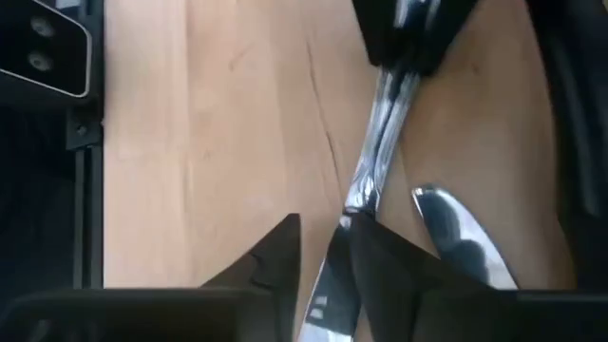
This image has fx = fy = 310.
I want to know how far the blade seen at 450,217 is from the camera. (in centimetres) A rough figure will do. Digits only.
11
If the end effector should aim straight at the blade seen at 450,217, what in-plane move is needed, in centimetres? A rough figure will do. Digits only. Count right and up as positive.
(+4, +0)
